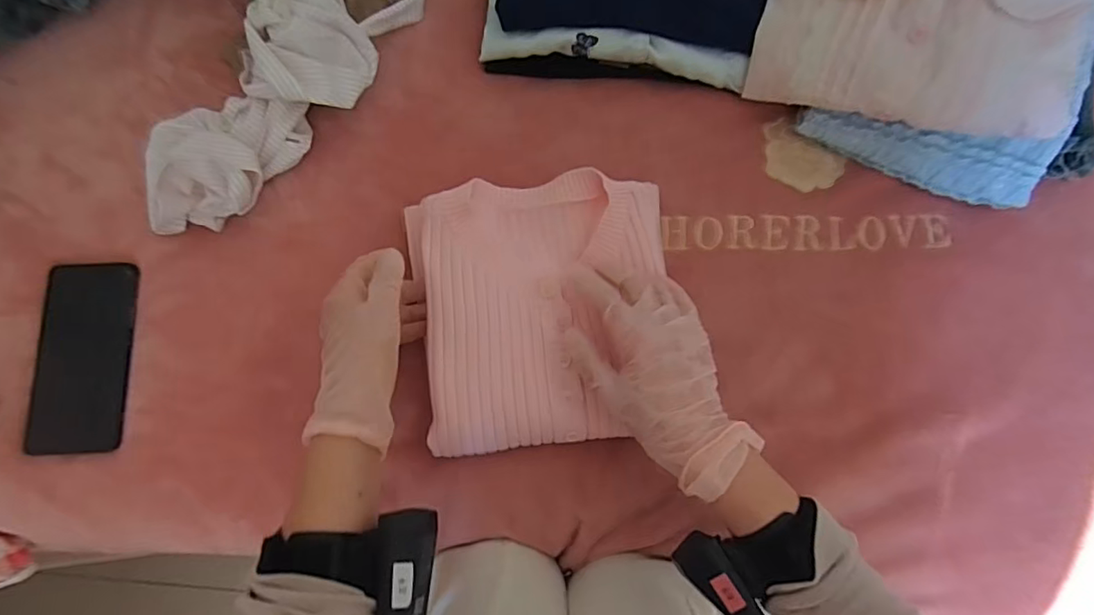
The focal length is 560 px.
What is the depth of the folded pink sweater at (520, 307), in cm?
45.4
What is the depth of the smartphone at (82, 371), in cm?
47.5
